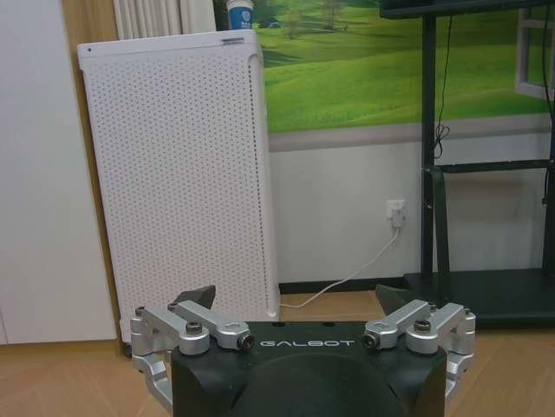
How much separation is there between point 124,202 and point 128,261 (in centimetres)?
20.2

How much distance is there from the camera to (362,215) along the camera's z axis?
5.199ft

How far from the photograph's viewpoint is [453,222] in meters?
1.568

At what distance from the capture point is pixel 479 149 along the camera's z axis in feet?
4.938

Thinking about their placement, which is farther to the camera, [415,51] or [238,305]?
[415,51]

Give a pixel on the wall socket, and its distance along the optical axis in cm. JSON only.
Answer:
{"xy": [396, 211], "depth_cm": 154.5}

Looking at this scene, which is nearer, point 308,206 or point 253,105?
point 253,105

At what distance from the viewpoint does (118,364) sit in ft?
3.867

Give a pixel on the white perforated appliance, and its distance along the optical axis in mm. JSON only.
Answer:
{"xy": [178, 178], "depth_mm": 1092}

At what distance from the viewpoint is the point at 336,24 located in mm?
1436

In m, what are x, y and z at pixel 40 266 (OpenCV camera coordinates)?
(-0.808, 0.181, 1.154)

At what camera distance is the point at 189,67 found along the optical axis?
1.028 m

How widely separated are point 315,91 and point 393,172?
501 millimetres

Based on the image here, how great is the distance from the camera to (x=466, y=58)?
143.7cm

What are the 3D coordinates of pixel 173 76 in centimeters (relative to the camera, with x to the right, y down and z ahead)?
(-31.7, -41.3, 103.5)

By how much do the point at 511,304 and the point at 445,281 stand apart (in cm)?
23.5

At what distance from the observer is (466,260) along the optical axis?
159.7 cm

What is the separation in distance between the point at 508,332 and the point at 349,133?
979 millimetres

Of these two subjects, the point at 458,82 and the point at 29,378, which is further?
the point at 458,82
